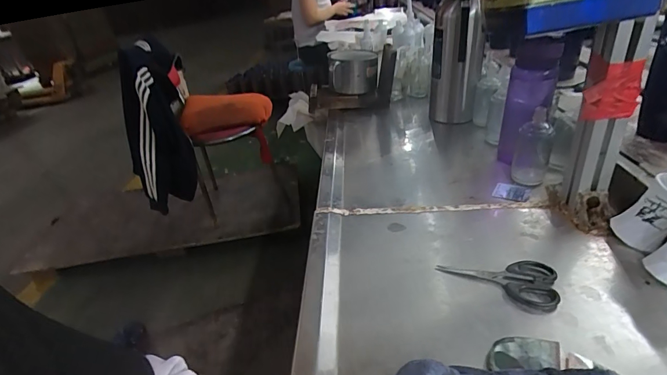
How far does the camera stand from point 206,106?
6.021ft

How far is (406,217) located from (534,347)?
0.842 feet

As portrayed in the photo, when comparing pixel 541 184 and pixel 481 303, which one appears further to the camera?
pixel 541 184

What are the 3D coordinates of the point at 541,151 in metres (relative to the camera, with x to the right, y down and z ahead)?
(0.342, -0.059, 0.626)

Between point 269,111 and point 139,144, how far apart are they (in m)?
0.49

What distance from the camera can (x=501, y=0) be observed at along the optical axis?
0.44 metres

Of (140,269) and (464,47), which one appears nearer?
(464,47)

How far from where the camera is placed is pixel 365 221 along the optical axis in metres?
0.59

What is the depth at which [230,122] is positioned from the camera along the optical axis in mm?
1686

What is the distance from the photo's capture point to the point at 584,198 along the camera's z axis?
1.765ft

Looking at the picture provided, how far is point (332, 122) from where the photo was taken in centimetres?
97.7

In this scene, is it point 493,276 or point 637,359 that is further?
point 493,276

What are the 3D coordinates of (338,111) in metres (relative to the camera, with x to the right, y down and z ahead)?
(0.014, -0.209, 1.052)

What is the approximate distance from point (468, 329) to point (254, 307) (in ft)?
2.75

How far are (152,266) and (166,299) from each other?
0.16 meters

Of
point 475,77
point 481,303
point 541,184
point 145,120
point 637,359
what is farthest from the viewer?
point 145,120

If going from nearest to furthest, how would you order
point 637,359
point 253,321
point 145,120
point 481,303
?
point 637,359 < point 481,303 < point 253,321 < point 145,120

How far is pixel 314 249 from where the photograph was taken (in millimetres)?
518

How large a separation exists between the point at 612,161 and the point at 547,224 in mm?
117

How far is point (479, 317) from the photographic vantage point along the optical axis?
0.46 m

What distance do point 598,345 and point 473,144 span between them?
1.604 ft

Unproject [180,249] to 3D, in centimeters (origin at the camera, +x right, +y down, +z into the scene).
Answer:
(-67.6, 27.5, 167.7)

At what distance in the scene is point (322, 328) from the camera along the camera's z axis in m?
0.46
